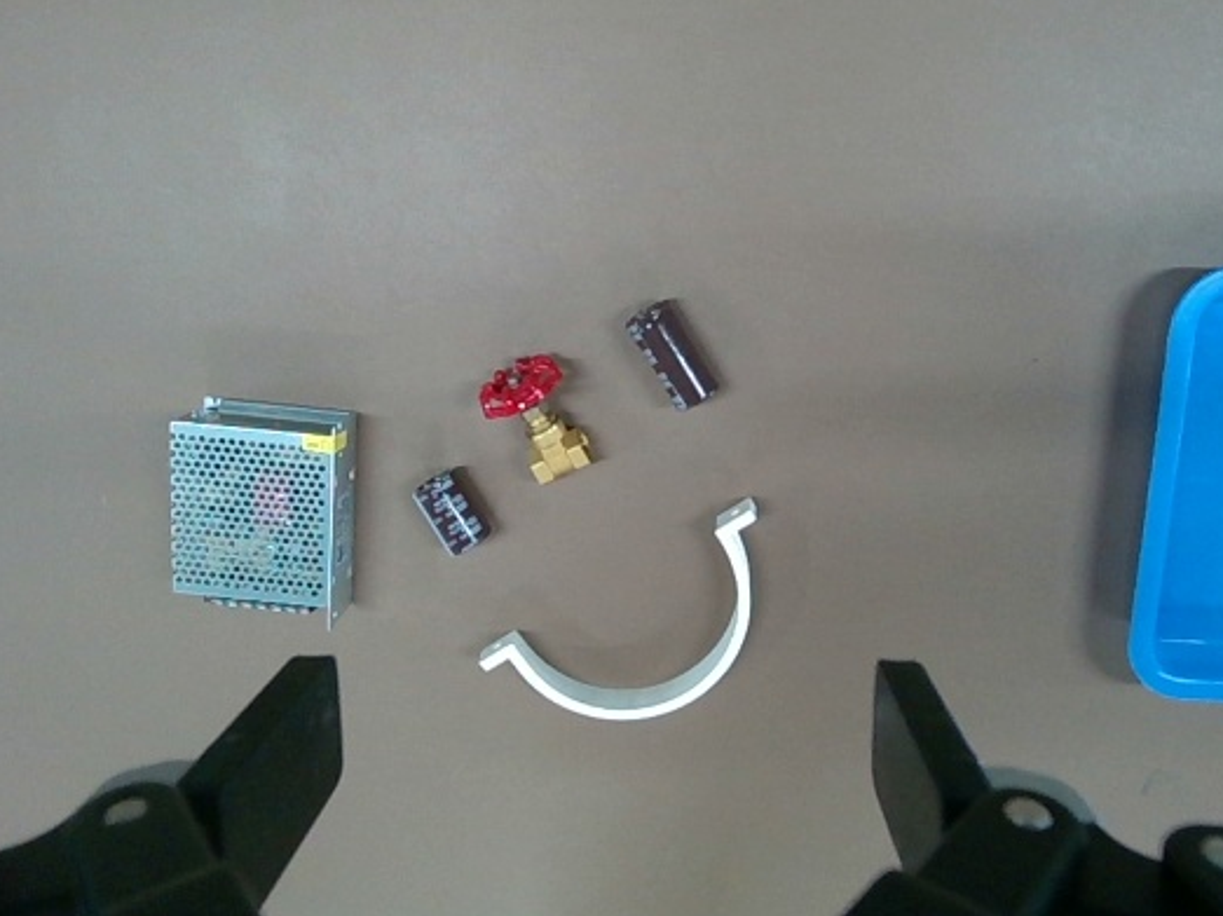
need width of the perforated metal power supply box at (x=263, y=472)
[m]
0.105

